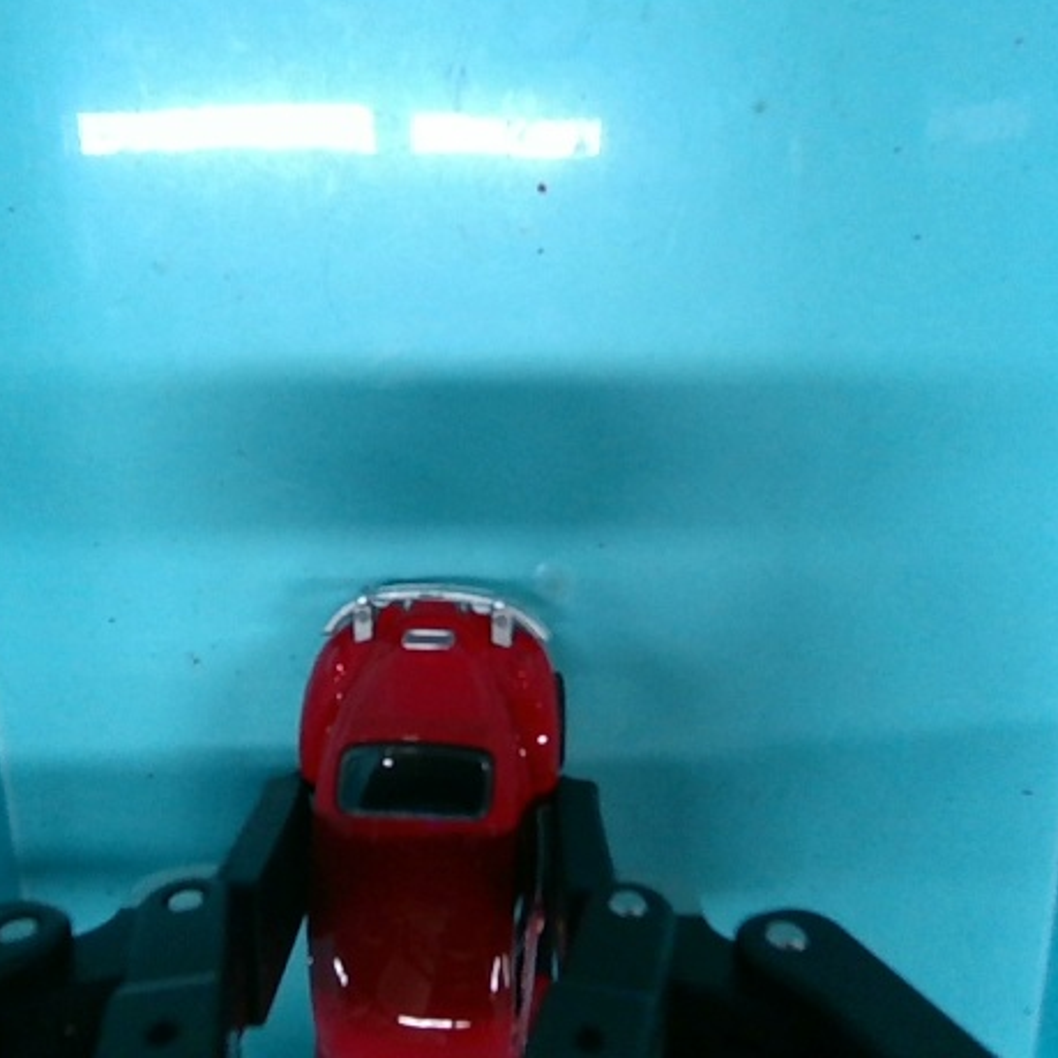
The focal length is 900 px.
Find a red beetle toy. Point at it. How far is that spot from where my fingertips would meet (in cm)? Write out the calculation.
Where the fingertips would meet: pixel (435, 833), depth ≈ 16.4 cm
Red beetle toy: pixel (429, 824), depth ≈ 13.3 cm
Ahead = object depth - fingertip depth = 13.3 - 16.4 = -3.1 cm
Right of the fingertips ≈ 0.1 cm
Down from the fingertips ≈ -1.3 cm
Distance = √(ahead² + right² + down²) = √((-3.1)² + 0.1² + (-1.3)²) = 3.4 cm
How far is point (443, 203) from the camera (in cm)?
15.2
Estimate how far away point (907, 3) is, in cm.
14.7
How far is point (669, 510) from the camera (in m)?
0.17
